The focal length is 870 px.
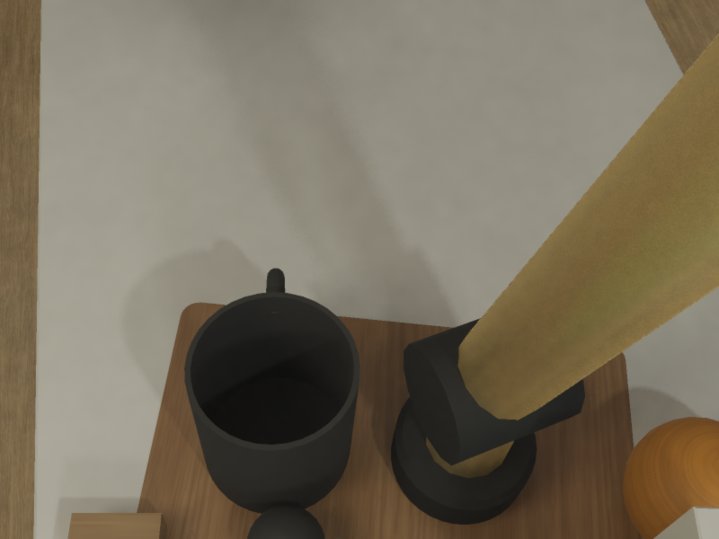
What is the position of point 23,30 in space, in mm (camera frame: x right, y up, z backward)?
(-752, 536, -1953)

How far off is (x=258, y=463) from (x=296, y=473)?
27 millimetres

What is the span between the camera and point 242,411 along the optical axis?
53.1cm

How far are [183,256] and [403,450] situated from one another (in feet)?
0.687

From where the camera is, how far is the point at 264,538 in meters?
0.455

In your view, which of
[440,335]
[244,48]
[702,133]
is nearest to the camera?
[702,133]

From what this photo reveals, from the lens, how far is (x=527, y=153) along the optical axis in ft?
2.169

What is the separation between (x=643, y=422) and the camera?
21.55 inches

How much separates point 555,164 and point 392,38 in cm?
17.7

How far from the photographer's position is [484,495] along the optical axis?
48.0 centimetres

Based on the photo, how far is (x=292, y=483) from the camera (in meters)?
0.461

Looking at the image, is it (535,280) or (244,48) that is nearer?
(535,280)

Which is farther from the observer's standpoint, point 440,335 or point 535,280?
point 440,335

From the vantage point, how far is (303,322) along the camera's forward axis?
480 millimetres

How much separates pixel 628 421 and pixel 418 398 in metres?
0.176

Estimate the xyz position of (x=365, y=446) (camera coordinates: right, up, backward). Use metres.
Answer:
(0.004, -0.107, -0.528)

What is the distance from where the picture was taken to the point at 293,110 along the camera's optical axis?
2.200ft

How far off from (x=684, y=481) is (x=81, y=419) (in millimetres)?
346

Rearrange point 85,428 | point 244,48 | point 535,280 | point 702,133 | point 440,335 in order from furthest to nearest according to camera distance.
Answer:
point 244,48, point 85,428, point 440,335, point 535,280, point 702,133

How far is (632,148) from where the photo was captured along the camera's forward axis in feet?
0.761

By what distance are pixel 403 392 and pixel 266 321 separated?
0.114 metres

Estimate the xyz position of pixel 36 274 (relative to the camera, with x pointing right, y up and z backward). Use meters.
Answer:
(-0.599, -0.009, -1.616)
